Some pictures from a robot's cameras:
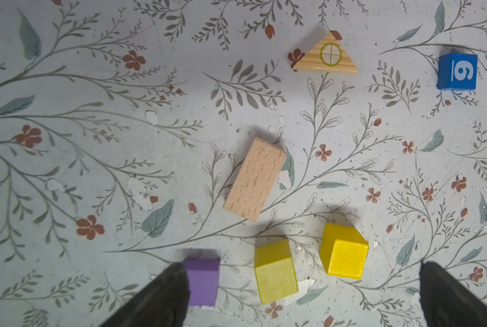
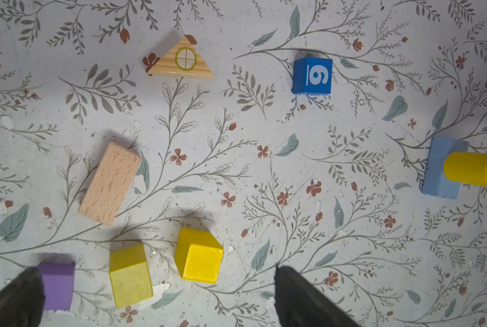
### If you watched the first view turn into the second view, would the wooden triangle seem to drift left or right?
left

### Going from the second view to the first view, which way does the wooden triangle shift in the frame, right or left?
right

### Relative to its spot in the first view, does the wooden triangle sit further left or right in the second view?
left

